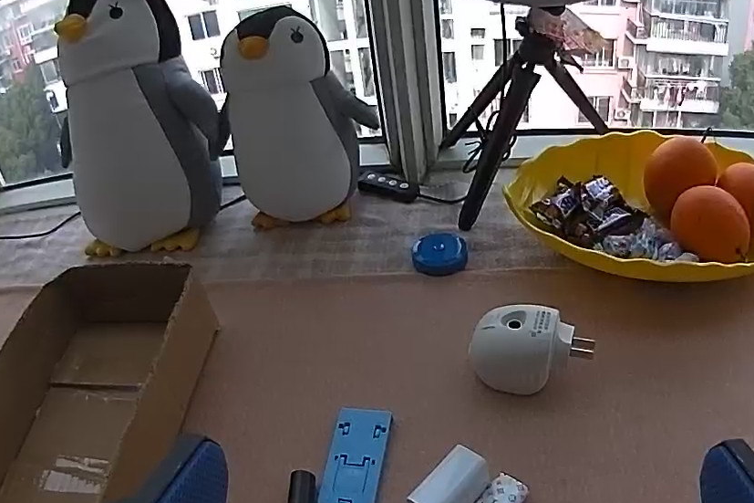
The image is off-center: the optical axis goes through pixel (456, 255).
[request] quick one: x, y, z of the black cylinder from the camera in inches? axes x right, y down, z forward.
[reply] [-3.8, 5.0, 12.6]
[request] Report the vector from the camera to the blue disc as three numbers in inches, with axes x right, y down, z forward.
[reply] [-0.7, -0.8, 19.1]
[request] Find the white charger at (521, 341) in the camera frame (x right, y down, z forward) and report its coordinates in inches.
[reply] [1.5, 1.6, 14.1]
